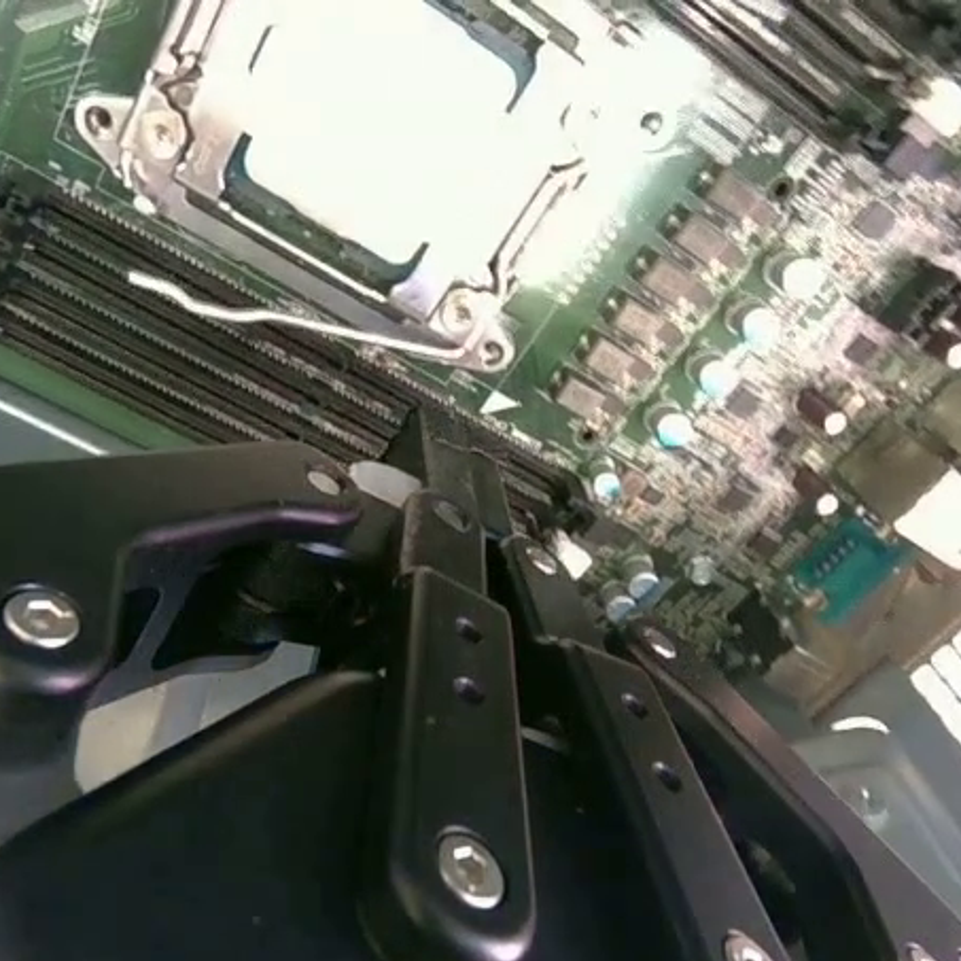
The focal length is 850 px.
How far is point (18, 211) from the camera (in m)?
0.16
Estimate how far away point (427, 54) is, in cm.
15.3
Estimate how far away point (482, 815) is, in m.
0.07
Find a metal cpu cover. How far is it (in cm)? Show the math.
Pixel: (376, 153)
Opposite edges: (157, 46), (557, 201)
Span in the image = sqrt((557 - 157)**2 + (201 - 46)**2) = 429 px
Real span ~ 8.2 cm
Distance = focal length * real span / span in the image = 850 * 8.2 / 429 = 16.2 cm
